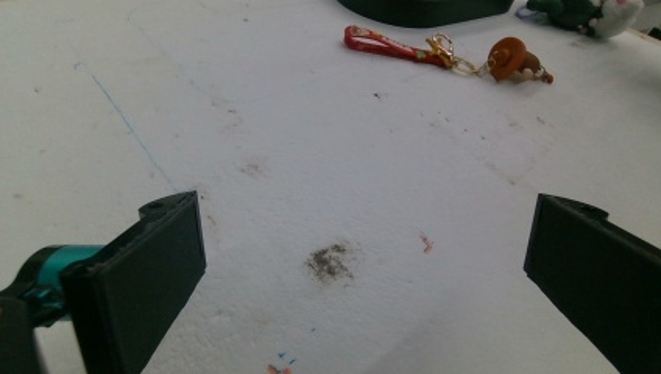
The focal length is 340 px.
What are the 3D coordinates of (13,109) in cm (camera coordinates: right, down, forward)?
(-18.8, -4.6, 19.9)

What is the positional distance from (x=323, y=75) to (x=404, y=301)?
0.20m

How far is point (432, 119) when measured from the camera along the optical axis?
10.49 inches

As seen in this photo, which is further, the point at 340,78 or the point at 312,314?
the point at 340,78

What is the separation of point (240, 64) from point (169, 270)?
0.759ft

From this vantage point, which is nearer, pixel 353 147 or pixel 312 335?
pixel 312 335

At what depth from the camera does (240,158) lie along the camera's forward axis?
20.5 cm

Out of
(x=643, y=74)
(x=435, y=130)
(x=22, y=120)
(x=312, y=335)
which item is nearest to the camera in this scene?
(x=312, y=335)

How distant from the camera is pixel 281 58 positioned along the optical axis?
28.8 cm

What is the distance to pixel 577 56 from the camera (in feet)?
1.34

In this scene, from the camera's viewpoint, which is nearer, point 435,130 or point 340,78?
point 435,130

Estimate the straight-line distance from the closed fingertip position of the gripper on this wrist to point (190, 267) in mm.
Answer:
54

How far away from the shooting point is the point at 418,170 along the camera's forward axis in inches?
8.84

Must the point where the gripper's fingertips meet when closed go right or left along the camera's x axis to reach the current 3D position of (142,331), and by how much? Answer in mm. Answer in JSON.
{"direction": "left", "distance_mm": 46}

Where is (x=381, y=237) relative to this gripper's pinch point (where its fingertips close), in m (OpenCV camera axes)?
(0.018, 0.020, 0.070)

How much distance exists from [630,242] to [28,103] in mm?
287

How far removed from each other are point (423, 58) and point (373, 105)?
99 mm

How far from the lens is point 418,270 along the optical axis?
17.4cm

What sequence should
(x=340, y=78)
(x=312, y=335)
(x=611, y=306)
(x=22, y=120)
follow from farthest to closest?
(x=340, y=78) > (x=22, y=120) > (x=312, y=335) > (x=611, y=306)

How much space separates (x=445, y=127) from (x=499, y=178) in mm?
57

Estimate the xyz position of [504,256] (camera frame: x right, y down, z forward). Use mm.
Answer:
(98, 39, 190)

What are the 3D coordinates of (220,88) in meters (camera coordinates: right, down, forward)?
(-0.080, -0.073, 0.247)

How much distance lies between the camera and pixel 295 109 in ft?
0.80

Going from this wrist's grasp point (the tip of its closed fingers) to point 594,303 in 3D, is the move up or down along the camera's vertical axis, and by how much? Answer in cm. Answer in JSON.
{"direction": "down", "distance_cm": 1.8}

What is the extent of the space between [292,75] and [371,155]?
0.335 feet

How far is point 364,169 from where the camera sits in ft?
0.71

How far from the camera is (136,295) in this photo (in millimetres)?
63
